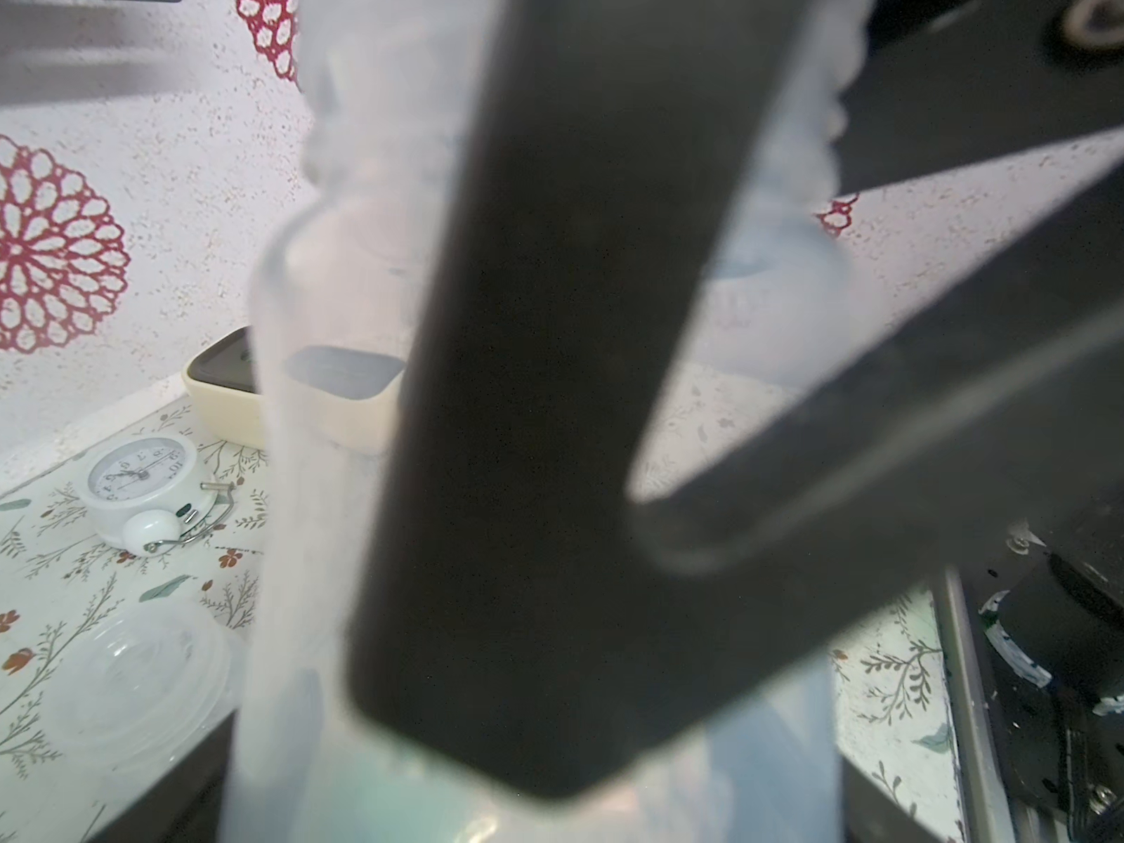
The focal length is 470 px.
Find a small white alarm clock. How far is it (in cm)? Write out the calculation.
Position in the image: (147, 487)
Edges: (128, 437), (182, 544)
Size in the image = √((182 − 128)² + (544 − 437)²) = 120 px
Physical size ≈ 9.7 cm
Distance from the camera = focal length × physical size / size in the image = 470 × 9.7 / 120 = 38.0 cm
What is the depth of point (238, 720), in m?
0.076
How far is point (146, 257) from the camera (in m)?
0.489
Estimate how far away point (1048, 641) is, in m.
0.293
